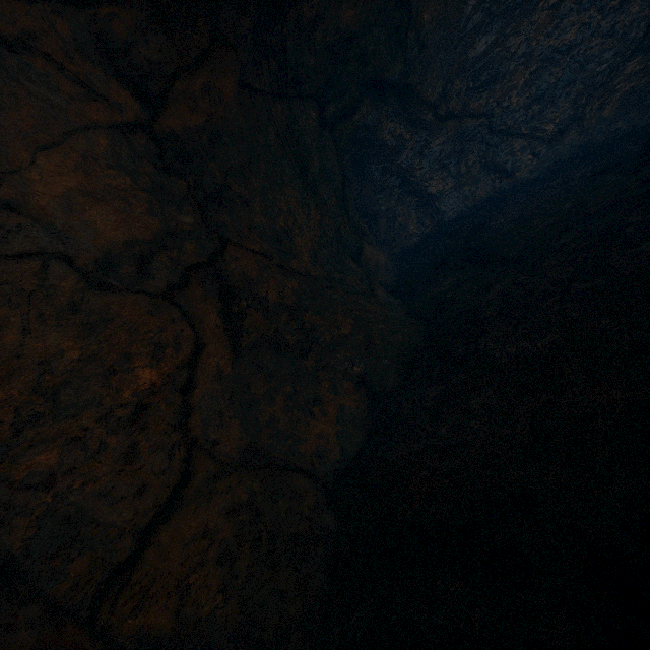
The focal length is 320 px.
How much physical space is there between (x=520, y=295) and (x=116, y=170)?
4.31 metres

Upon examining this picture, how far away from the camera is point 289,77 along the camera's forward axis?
16.8 feet

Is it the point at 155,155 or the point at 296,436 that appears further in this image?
the point at 155,155

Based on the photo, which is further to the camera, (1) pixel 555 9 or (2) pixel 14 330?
(1) pixel 555 9

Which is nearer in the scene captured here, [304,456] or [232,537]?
[232,537]

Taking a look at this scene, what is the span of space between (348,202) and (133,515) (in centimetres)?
670

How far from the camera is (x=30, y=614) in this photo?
5.40ft

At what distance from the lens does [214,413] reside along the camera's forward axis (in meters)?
2.81

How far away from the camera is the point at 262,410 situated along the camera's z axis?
3.16 m

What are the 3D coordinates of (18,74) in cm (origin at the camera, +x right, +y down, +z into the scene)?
(-231, -189, 245)

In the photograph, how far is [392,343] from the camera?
13.0 feet

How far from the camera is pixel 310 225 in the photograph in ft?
18.9

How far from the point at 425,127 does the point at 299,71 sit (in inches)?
127

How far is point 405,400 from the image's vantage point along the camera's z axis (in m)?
3.50

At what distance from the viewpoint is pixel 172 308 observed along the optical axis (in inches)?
112

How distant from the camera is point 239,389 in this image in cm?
310

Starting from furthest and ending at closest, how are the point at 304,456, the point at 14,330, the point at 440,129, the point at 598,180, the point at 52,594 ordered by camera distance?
1. the point at 440,129
2. the point at 598,180
3. the point at 304,456
4. the point at 14,330
5. the point at 52,594

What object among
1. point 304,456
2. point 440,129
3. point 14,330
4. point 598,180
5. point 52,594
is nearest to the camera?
point 52,594

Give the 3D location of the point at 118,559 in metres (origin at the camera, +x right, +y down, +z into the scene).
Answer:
(-1.18, 1.33, 1.85)

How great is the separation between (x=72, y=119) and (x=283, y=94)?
344 centimetres

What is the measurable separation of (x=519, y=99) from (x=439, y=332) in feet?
18.9

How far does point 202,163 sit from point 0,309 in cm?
280

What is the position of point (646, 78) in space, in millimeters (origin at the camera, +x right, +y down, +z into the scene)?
(5026, -3851, 5082)
